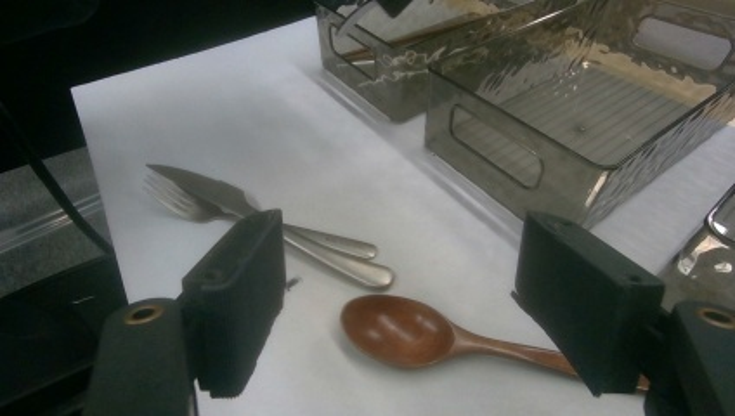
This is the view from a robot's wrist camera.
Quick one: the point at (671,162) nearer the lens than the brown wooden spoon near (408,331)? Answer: No
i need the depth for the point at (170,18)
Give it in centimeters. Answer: 101.2 cm
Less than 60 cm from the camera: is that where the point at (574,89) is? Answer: Yes
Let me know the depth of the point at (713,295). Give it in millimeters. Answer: 188 mm
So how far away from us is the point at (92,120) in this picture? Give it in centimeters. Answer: 39.6 cm
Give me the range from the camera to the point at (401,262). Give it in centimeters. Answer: 26.2 cm
